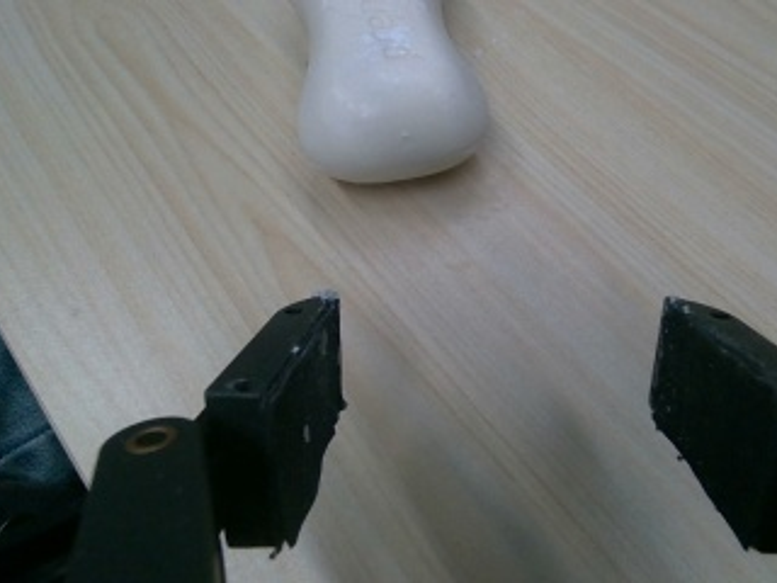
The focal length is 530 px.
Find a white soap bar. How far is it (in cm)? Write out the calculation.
Position in the image: (394, 117)
Edges: (302, 93), (479, 83)
Size in pixels = sqrt((479 - 302)^2 + (93 - 83)^2) = 177 px
Physical size: about 4.6 cm
Depth = focal length * physical size / size in pixels = 530 * 4.6 / 177 = 13.8 cm
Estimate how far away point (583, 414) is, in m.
0.129
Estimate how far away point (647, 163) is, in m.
0.159
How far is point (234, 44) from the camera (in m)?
0.174
